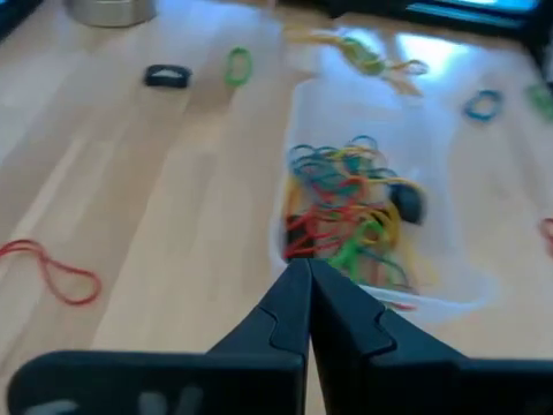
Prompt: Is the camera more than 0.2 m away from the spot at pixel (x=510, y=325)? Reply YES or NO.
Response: YES

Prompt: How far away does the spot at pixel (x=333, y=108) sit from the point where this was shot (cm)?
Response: Somewhere near 44.3 cm.

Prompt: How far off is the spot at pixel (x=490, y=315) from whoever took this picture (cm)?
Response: 30.6 cm from the camera.

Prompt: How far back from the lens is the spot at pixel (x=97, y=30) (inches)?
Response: Depth: 18.7 in.

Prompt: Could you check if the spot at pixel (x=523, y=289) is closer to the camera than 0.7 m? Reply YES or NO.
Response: YES

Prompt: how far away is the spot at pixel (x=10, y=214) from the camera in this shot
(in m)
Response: Depth: 0.296 m.

